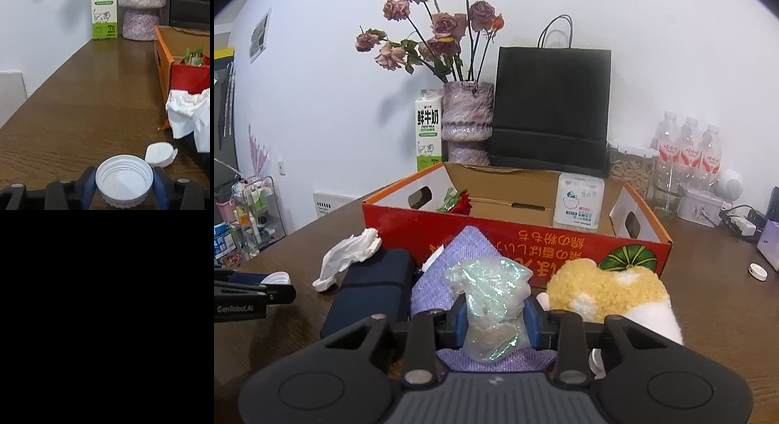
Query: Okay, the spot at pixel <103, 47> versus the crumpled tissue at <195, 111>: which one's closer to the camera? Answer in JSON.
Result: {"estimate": "crumpled tissue at <195, 111>"}
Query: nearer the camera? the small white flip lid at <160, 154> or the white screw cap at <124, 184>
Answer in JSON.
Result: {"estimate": "white screw cap"}
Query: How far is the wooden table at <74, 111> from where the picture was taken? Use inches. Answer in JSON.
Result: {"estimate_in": 11.8}
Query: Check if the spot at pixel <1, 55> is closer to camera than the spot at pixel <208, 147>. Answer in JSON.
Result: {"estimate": false}
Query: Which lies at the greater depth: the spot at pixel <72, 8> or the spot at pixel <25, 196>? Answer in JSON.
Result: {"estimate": "spot at pixel <72, 8>"}
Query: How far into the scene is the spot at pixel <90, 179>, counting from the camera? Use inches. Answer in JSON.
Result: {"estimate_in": 4.8}
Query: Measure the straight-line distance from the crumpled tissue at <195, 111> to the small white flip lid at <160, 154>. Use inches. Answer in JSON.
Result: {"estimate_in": 2.1}
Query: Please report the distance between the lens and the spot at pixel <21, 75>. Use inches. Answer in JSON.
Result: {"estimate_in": 35.5}
